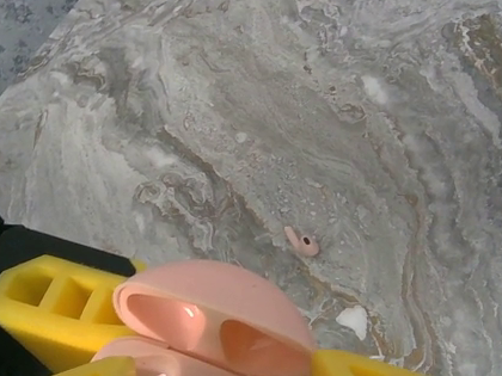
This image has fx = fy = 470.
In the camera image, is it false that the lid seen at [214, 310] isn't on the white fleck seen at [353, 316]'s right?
no
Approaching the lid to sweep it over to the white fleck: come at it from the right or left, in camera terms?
left
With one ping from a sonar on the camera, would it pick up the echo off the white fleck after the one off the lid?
yes
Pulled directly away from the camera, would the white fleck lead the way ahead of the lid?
yes
